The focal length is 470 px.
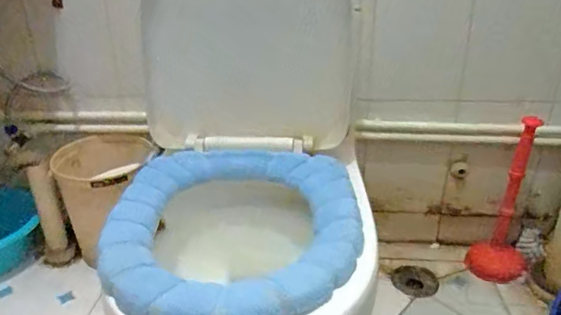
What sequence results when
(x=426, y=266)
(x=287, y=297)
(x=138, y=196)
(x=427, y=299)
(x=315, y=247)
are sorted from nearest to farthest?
(x=287, y=297) → (x=315, y=247) → (x=138, y=196) → (x=427, y=299) → (x=426, y=266)

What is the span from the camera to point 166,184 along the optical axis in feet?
2.310

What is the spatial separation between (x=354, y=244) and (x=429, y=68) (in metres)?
0.556

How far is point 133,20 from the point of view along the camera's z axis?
1108mm

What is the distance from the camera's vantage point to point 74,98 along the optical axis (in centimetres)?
115.8

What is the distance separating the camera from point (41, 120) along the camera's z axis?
3.823ft

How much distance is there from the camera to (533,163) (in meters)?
1.061

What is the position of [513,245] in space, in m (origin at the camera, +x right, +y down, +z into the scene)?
(0.571, 0.215, 1.159)

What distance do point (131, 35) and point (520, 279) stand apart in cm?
107.1

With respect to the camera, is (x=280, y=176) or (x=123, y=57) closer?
(x=280, y=176)

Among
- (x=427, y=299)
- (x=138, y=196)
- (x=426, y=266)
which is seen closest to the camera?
(x=138, y=196)

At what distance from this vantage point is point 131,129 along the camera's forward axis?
1180 mm

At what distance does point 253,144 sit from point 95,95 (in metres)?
0.570

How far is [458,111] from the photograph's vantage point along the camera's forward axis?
1.041m

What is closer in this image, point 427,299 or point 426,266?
point 427,299

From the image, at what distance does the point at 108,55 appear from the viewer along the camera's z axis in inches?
45.27

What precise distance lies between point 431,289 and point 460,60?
1.675ft

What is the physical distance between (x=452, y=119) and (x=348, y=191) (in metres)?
0.501

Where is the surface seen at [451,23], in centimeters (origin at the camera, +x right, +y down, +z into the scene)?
(35.7, -28.2, 99.4)

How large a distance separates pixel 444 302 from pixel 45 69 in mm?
1072

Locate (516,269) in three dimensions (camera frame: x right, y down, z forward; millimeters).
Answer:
(544, 259, 1090)

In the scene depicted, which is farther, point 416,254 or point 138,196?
point 416,254

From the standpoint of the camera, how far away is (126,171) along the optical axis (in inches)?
42.41
